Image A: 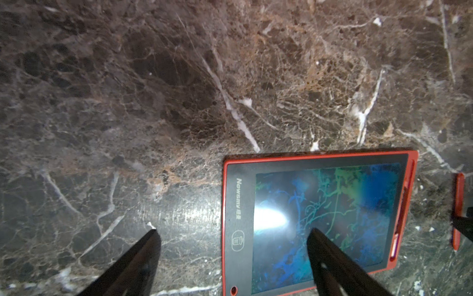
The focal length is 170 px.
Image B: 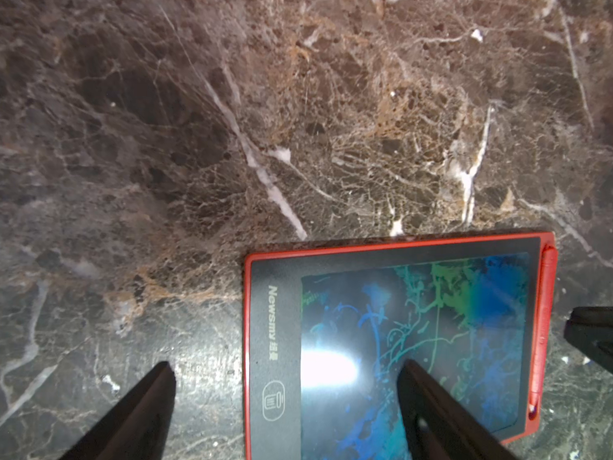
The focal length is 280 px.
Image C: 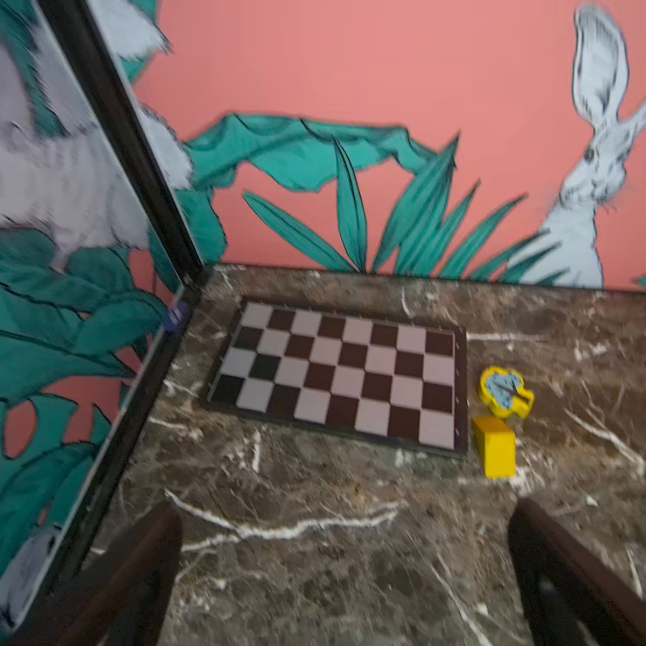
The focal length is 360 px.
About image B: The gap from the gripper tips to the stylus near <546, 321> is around 0.21 meters.
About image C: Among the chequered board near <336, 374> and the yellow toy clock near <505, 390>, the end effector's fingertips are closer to the chequered board.
